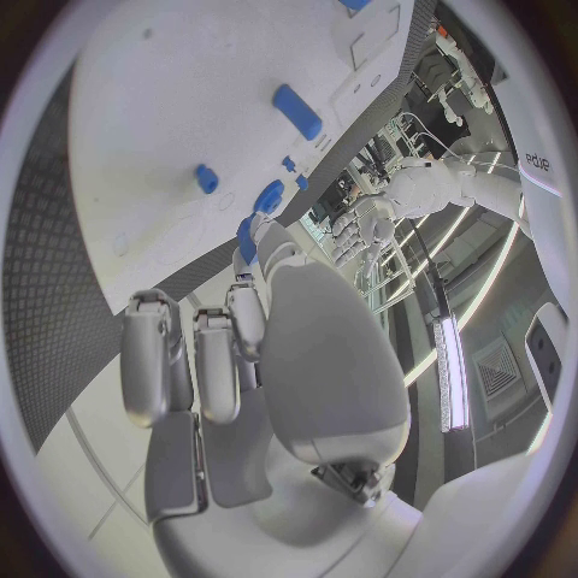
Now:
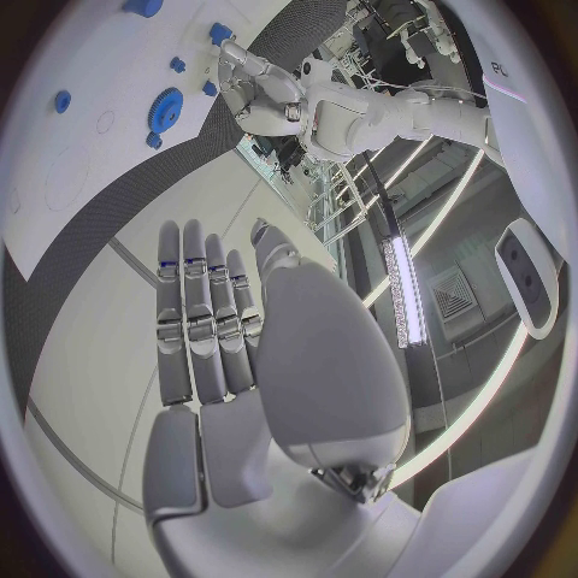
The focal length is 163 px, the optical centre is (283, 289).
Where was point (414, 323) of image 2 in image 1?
[458, 403]
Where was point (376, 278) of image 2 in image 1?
[420, 353]
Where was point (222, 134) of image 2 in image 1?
[294, 210]
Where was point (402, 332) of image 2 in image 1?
[446, 414]
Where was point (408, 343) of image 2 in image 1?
[451, 427]
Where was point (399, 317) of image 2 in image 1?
[444, 400]
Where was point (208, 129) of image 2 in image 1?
[287, 208]
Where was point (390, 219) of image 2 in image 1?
[441, 301]
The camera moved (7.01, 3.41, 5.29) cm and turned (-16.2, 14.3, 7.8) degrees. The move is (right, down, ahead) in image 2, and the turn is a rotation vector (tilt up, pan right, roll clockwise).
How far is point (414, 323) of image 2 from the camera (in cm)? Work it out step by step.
Match in image 1: (458, 403)
Lens distortion: too large to triangulate
Depth by eye: about 48.2 cm
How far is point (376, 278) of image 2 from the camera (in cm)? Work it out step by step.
Match in image 1: (420, 353)
Lens distortion: too large to triangulate
Depth by eye: about 263.8 cm
